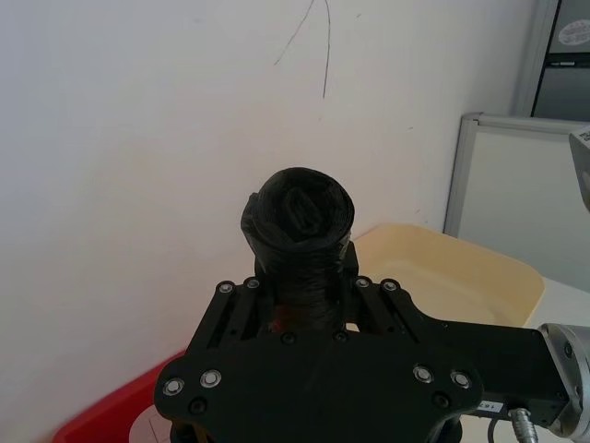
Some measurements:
- closest to lens, pixel (248, 263) or pixel (269, 294): pixel (269, 294)
- pixel (552, 305) distance to camera: 60 cm
- pixel (248, 263) to pixel (84, 15) dist: 29 cm
